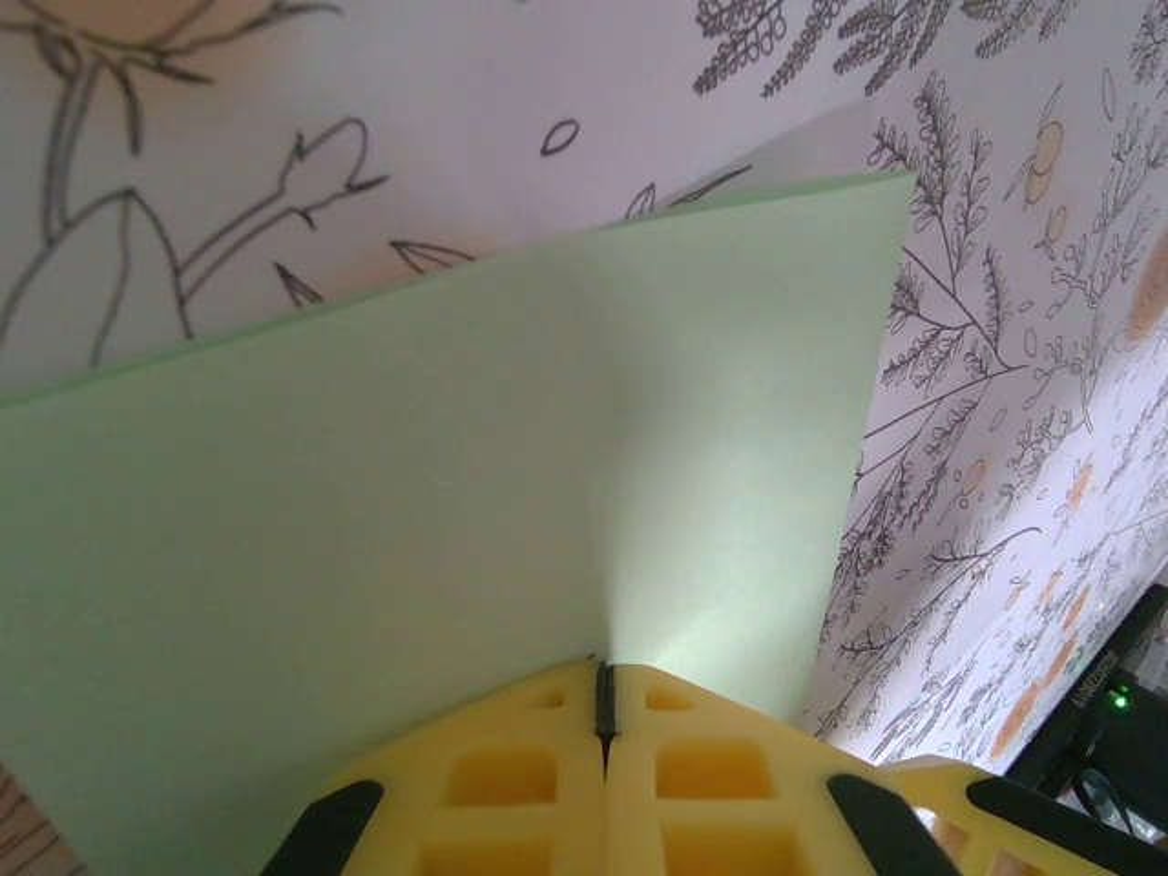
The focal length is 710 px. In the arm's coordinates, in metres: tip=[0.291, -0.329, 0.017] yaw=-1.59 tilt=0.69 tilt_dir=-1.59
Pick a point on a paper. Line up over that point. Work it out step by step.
Paper: at (289, 539)
Spot straight below the gripper: (595, 691)
Gap right in the image ≈ -0.033 m
Gap up in the image ≈ 0.039 m
Image right, in the arm's axes = (cos(yaw), sin(yaw)) = (cos(-1.59), sin(-1.59)) = (-0.019, -1.000)
Image up, in the arm's axes = (-sin(yaw), cos(yaw)) = (1.000, -0.019)
Move = gap right × image right + gap up × image up = -0.033 × (-0.019, -1.000) + 0.039 × (1.000, -0.019) = (0.040, 0.032) m
New position = tip + move = (0.291, -0.329) + (0.040, 0.032) = (0.331, -0.297) m
Length of the move = √(0.040² + 0.032²) = 0.051 m
Lined up before moving (within 0.02 m)? 0.051 ≥ 0.02, so no
